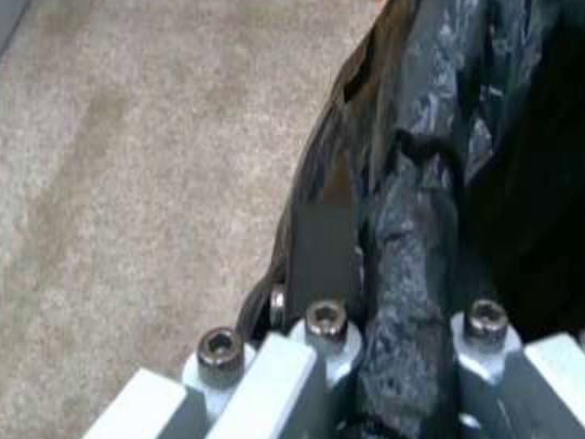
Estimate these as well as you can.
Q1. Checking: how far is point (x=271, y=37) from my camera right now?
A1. 66.0 centimetres.

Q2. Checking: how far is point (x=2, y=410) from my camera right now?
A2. 41.6 centimetres.

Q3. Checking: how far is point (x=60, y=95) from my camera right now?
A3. 60.2 centimetres.

